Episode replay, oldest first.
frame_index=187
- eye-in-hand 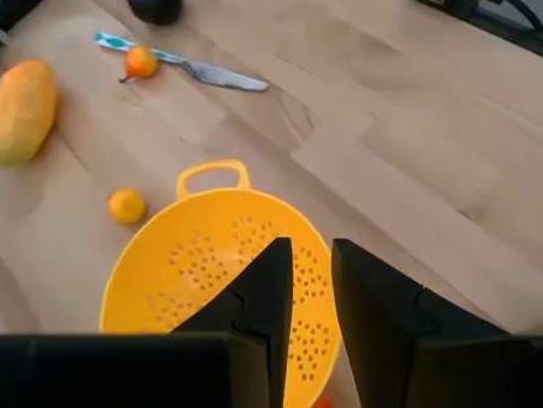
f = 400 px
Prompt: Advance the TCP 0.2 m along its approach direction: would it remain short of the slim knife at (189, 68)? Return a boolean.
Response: True

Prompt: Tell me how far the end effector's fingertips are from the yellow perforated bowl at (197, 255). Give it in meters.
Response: Around 0.198 m.

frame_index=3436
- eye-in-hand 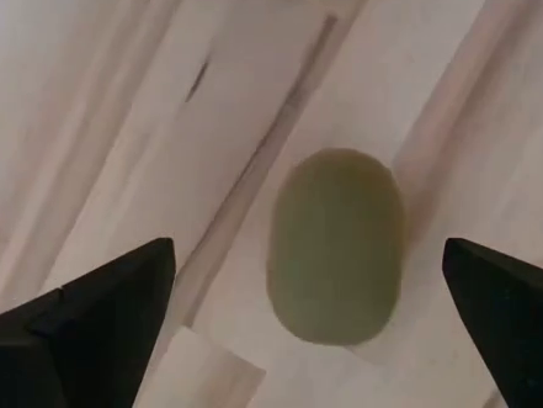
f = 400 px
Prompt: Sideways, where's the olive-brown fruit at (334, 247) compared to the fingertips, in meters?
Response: 0.008 m to the right.

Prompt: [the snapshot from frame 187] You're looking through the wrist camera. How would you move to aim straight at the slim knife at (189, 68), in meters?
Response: 0.101 m to the left and 0.033 m up.

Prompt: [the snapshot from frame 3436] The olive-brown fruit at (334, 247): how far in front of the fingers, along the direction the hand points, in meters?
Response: Around 0.017 m.

